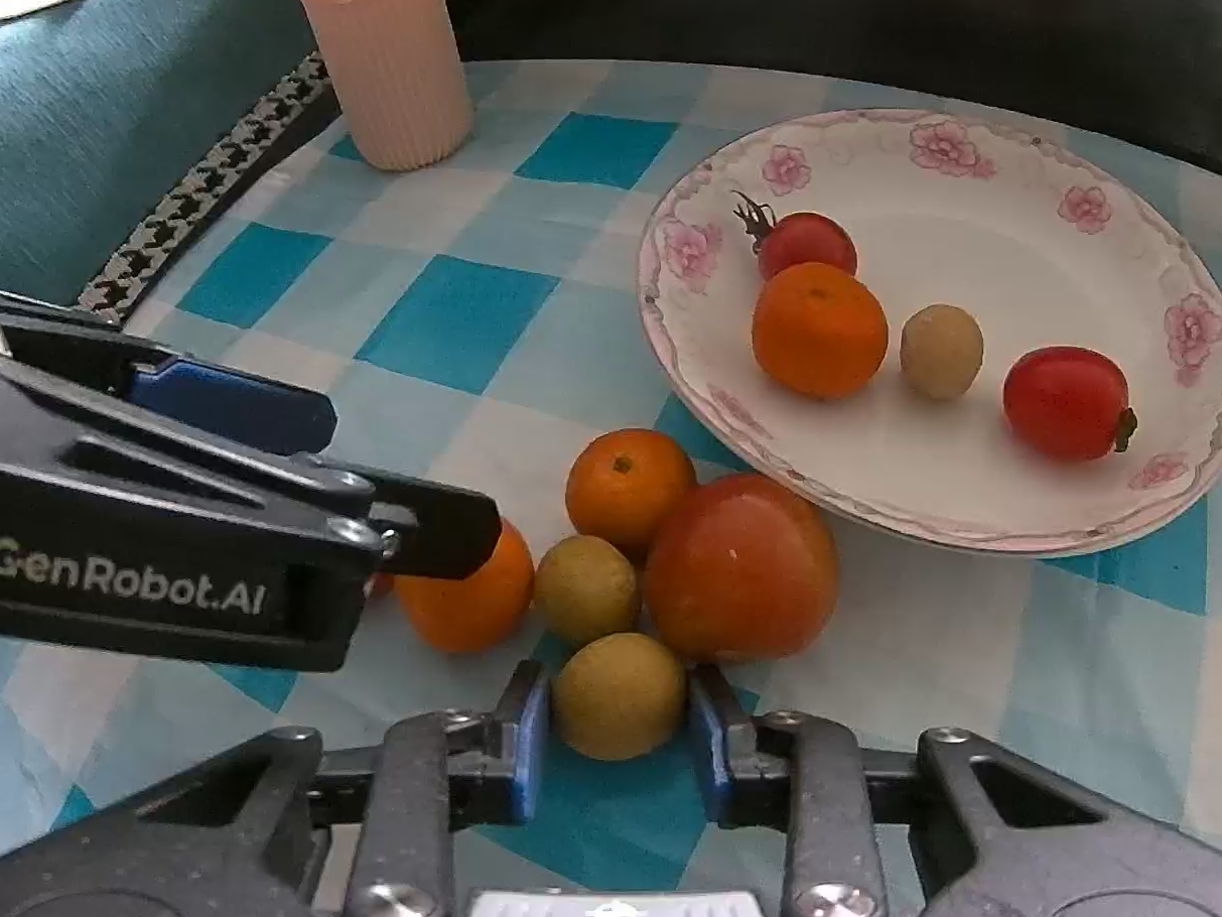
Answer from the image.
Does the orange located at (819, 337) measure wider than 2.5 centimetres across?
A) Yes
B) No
A

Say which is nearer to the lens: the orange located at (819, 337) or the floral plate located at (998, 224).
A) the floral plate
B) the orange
B

